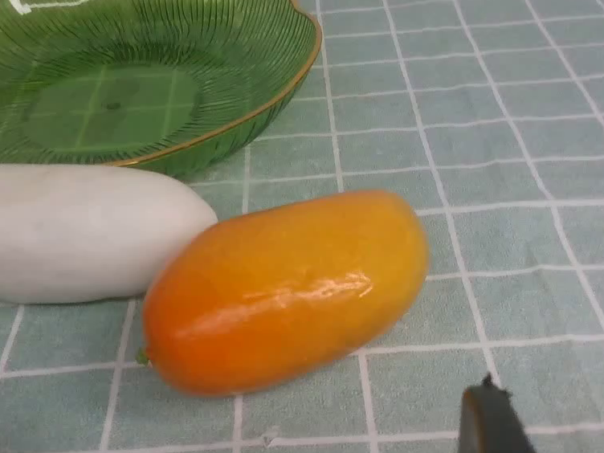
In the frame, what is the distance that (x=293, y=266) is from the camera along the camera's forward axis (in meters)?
0.245

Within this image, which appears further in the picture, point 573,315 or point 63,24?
point 63,24

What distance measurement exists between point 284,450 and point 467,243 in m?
0.134

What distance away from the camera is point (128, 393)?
0.274m

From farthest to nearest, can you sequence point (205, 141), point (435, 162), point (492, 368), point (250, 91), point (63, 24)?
point (63, 24), point (250, 91), point (435, 162), point (205, 141), point (492, 368)

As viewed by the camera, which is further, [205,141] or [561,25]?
[561,25]

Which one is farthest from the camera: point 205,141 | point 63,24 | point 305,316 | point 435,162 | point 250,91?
point 63,24

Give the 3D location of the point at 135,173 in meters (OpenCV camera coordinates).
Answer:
(-0.068, -0.021, 0.298)

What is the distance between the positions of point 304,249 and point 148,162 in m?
0.117

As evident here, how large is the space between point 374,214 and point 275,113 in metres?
0.131

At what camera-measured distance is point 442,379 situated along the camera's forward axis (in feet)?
0.897

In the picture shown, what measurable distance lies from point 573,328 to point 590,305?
1.6 cm

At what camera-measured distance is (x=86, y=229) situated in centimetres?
27.9

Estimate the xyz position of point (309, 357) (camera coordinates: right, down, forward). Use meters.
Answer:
(0.003, 0.045, 0.248)

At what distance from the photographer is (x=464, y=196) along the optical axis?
35.9 cm

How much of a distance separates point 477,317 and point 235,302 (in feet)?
0.366

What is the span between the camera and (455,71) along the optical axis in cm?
45.6

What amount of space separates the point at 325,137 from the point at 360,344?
173mm

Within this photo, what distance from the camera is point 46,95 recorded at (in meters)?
0.454

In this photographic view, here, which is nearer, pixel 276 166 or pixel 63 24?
pixel 276 166

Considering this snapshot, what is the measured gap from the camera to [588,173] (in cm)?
36.8

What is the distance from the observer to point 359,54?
0.483m

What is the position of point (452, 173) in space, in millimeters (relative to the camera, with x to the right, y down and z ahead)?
(77, -27, 375)
